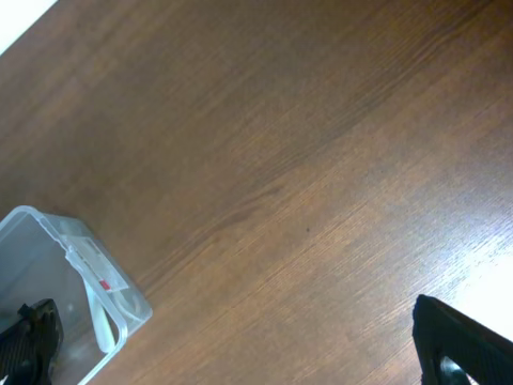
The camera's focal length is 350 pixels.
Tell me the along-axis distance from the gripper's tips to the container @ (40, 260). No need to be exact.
0.31 m

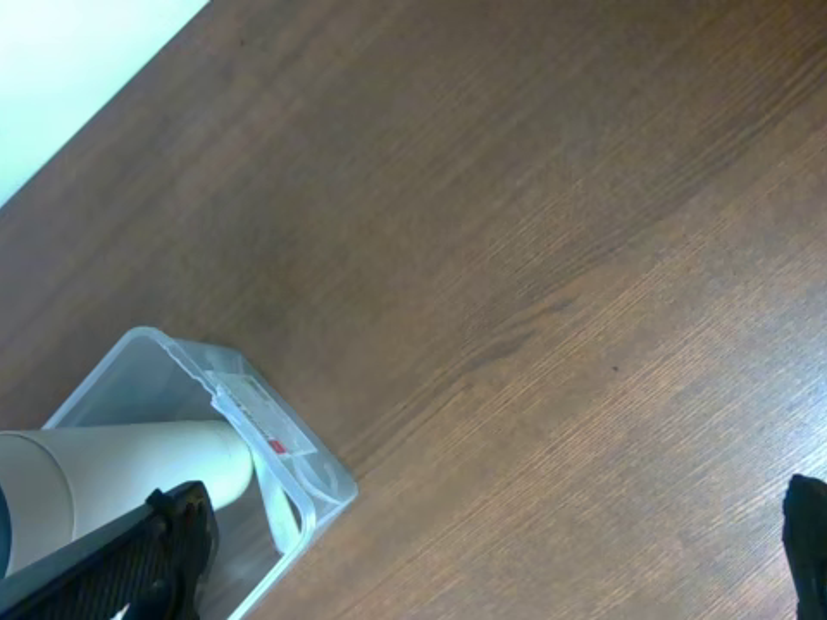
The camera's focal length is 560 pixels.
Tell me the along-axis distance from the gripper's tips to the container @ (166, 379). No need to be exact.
0.29 m

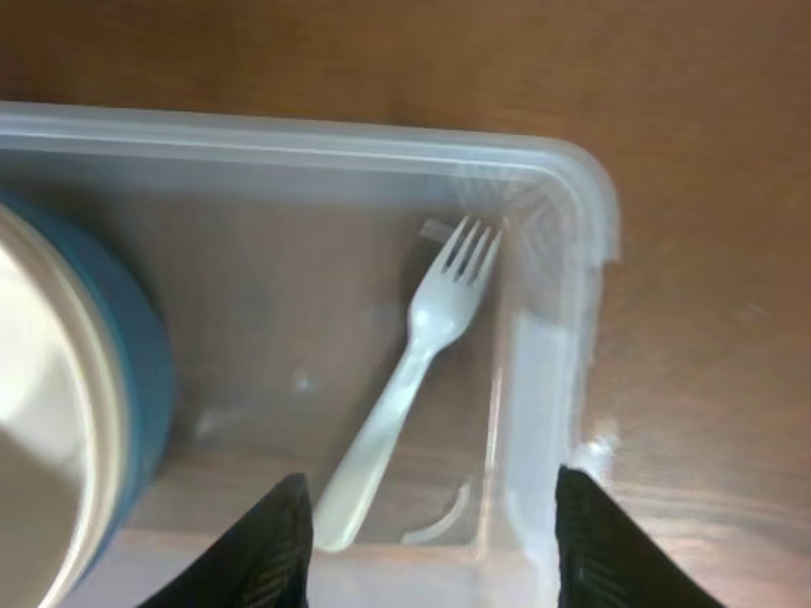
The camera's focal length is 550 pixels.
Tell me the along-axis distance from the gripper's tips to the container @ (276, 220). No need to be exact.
0.16 m

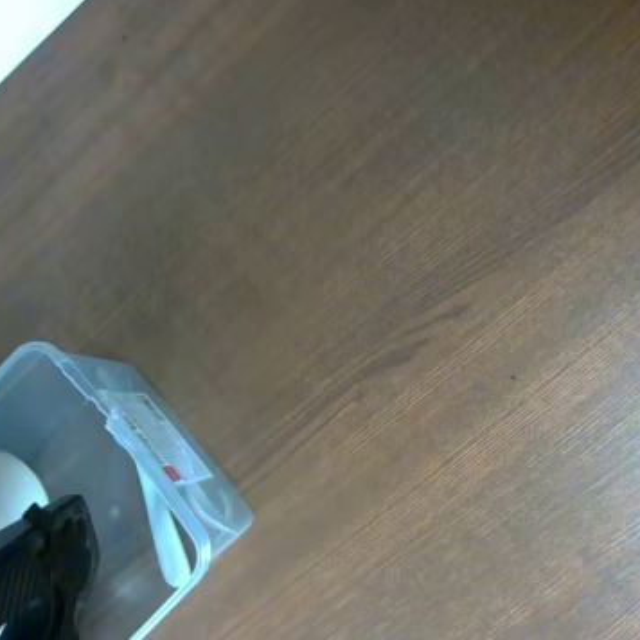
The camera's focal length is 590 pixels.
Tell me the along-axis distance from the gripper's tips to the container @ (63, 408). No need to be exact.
0.31 m

